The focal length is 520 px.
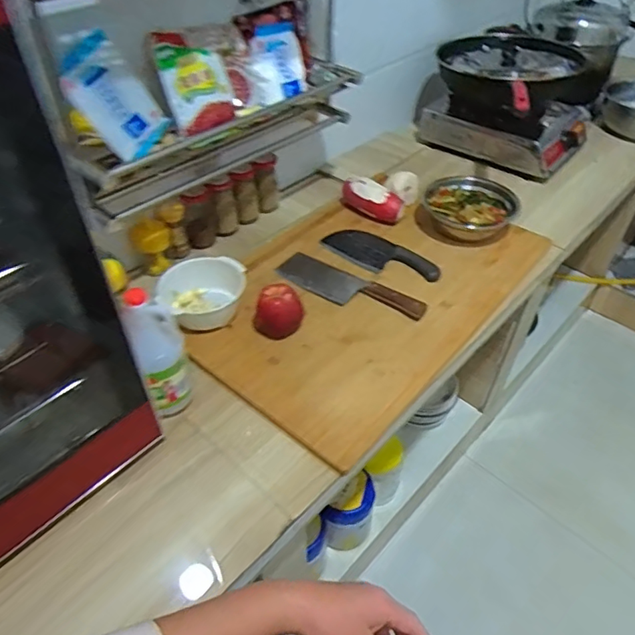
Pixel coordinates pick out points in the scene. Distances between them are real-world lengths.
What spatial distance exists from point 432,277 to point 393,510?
59.6 cm

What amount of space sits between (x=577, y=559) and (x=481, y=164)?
1.038 m

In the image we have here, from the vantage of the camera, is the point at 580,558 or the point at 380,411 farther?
the point at 580,558

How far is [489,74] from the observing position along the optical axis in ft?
3.992

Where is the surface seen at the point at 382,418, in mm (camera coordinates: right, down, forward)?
(93, 146, 754)

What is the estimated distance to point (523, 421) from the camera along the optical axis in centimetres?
158.8

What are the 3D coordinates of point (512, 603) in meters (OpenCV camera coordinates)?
(0.465, 0.684, 1.246)

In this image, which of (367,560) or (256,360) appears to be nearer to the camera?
(256,360)

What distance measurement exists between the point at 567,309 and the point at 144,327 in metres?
1.485

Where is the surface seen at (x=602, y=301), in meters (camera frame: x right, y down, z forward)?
(0.987, -0.054, 1.807)

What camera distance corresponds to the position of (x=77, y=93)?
718mm

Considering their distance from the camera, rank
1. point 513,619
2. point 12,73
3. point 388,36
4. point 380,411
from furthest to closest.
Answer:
point 388,36
point 513,619
point 380,411
point 12,73

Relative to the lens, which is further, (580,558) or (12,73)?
(580,558)

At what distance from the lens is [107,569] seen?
2.044 ft

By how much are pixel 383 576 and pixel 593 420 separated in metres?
0.876

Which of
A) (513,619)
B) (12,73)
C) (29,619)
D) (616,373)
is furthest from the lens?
(616,373)

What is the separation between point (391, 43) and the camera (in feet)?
4.970

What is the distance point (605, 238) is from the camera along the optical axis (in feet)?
5.685

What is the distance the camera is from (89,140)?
784 mm

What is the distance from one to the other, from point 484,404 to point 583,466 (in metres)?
0.393

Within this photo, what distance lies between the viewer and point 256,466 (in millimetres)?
722

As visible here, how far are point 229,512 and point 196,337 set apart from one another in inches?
11.27

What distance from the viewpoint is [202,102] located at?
849 mm
